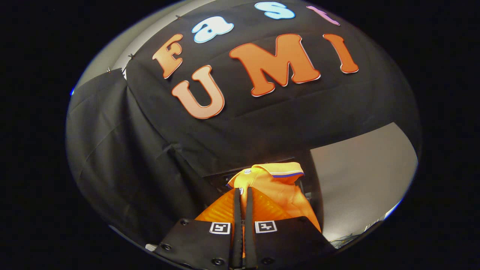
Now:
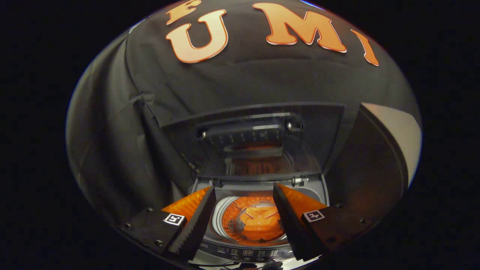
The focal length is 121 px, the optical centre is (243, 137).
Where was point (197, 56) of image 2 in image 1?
[206, 113]
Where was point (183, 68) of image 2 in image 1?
[197, 122]
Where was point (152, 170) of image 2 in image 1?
[191, 198]
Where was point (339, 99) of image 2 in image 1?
[324, 122]
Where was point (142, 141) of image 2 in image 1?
[179, 178]
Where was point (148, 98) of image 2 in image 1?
[177, 146]
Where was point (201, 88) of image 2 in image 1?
[216, 136]
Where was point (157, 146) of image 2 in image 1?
[191, 180]
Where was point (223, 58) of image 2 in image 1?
[225, 114]
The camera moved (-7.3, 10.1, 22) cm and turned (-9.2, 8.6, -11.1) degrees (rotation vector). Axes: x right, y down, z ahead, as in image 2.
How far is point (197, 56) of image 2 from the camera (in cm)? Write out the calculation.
In image 1: (206, 113)
Lens distortion: too large to triangulate
Depth by eye ≈ 38.7 cm
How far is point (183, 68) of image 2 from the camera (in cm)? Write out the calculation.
In image 1: (197, 122)
Lens distortion: too large to triangulate
Depth by eye ≈ 44.4 cm
